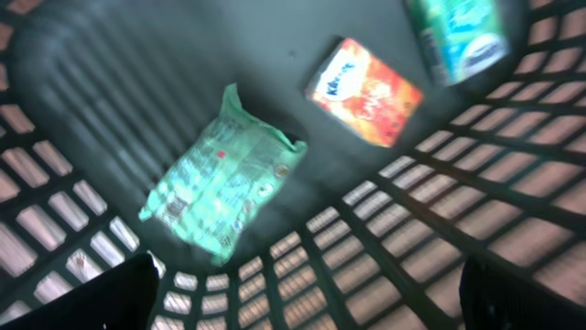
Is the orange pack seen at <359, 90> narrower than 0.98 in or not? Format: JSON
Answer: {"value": false}
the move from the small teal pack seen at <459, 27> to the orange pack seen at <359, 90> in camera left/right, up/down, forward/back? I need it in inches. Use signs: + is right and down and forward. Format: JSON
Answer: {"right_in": -2.9, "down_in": 1.8, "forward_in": 0.2}
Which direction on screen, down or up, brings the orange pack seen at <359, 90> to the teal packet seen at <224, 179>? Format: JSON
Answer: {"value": "down"}
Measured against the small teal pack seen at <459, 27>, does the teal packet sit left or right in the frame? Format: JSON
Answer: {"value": "left"}
